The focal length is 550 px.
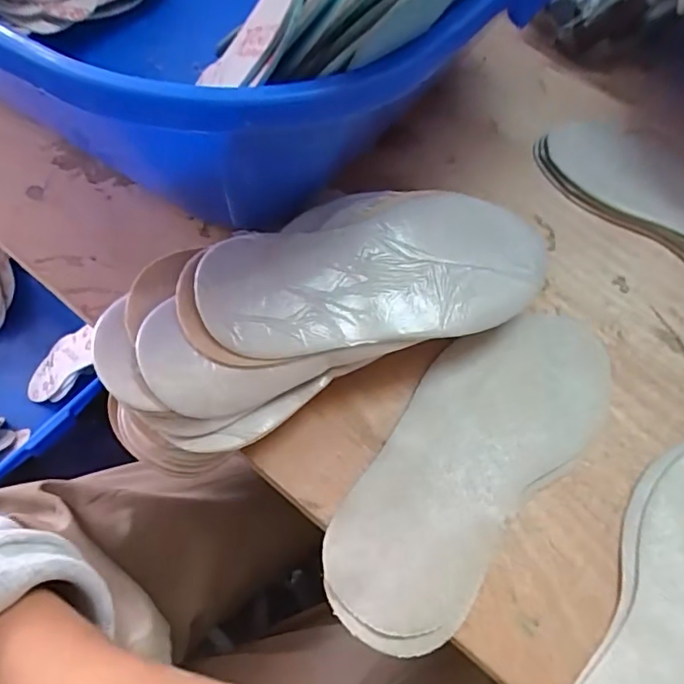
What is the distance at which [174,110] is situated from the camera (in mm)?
229

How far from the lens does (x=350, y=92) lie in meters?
0.246

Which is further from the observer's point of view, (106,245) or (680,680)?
(106,245)

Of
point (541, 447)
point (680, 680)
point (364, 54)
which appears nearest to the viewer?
point (364, 54)

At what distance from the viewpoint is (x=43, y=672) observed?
170 mm

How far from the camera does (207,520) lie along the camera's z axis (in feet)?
1.463

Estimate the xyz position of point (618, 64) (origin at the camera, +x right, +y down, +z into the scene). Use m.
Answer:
(0.285, -0.286, 0.568)

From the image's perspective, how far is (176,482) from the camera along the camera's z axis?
459 millimetres

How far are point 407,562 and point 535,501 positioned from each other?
86mm

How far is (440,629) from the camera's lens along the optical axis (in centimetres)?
27.6

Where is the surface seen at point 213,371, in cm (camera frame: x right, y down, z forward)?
(-6.9, 1.6, 29.4)

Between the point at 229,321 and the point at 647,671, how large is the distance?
10.69 inches

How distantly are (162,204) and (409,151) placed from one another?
0.673ft

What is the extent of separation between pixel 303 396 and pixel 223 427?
0.155 feet

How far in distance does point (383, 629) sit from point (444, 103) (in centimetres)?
42.1

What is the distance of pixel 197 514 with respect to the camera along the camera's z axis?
1.464 feet

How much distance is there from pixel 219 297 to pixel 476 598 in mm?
210

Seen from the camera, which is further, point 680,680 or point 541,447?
point 541,447

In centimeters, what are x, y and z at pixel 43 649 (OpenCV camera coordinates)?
(-9.6, 9.9, 17.7)

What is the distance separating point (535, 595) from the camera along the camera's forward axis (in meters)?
0.294

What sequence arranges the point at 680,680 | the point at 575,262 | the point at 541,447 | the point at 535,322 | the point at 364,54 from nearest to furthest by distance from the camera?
the point at 364,54
the point at 680,680
the point at 541,447
the point at 535,322
the point at 575,262

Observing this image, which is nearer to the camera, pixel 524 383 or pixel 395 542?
pixel 395 542

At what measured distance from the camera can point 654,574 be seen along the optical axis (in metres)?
0.296
